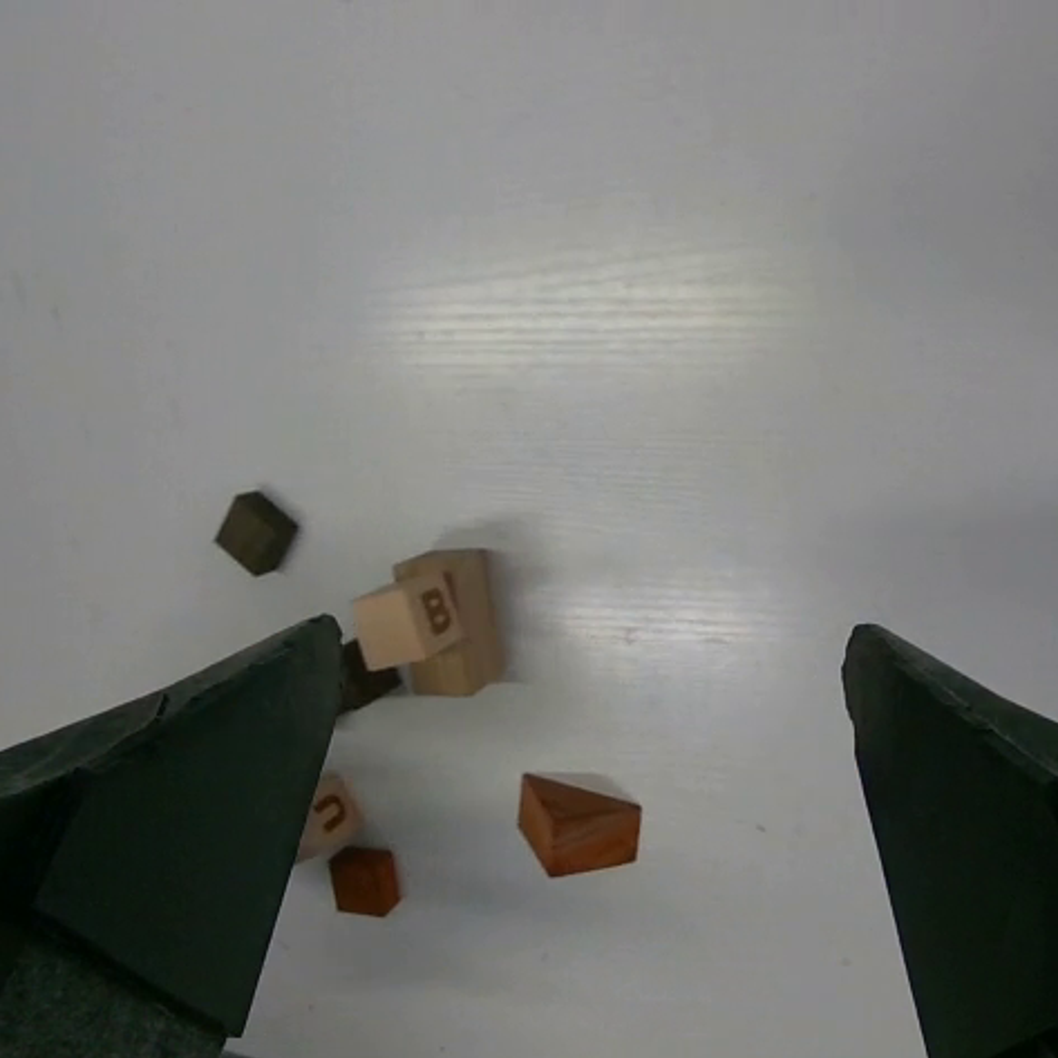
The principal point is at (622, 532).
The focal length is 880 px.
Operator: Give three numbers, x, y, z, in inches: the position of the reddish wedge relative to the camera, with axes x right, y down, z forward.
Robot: (-0.7, 5.0, 15.0)
